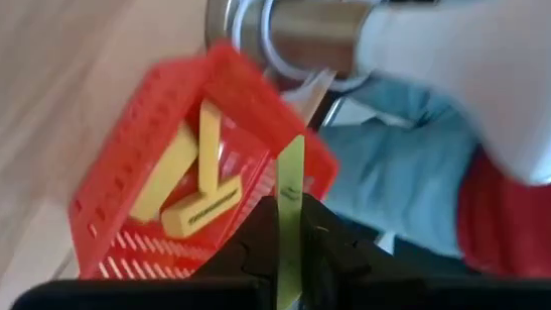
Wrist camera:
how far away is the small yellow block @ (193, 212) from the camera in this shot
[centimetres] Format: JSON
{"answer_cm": 20.4}
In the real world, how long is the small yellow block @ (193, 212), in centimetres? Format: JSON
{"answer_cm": 6.2}
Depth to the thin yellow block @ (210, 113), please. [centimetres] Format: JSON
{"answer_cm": 19.1}
